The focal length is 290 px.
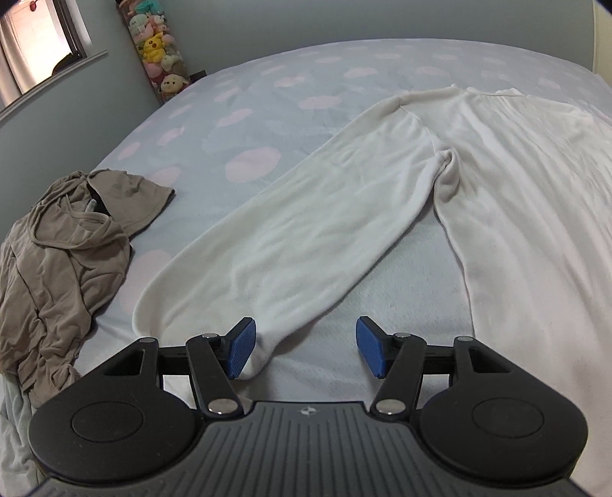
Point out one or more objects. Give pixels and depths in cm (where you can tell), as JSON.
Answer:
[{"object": "crumpled brown garment", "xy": [65, 252], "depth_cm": 22.0}, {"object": "window", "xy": [34, 46]}, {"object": "white sleeve", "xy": [267, 244], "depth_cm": 22.4}, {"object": "bed", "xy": [237, 99], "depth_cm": 51.1}]

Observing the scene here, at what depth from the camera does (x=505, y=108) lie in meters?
0.303

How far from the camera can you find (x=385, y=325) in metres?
0.162

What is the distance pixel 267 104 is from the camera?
44.6cm

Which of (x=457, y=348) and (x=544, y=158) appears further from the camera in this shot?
(x=544, y=158)

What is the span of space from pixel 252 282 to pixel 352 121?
0.237m

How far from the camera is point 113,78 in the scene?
120.2 cm

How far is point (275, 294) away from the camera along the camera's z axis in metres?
0.193

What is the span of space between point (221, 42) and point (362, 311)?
6.569 ft

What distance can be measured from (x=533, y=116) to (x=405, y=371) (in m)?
0.432

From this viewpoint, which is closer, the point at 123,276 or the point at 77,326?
the point at 77,326

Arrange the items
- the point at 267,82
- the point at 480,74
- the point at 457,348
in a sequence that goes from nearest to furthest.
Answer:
the point at 457,348, the point at 480,74, the point at 267,82

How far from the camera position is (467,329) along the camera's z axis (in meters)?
0.146

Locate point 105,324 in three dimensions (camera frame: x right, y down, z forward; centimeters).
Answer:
(-18.8, 6.6, 20.9)

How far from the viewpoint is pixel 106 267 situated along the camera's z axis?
229 millimetres

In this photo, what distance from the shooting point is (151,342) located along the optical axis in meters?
0.087

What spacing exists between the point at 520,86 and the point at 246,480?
648 millimetres

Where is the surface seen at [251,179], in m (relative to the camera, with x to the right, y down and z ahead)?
(-0.061, -0.079, 0.293)
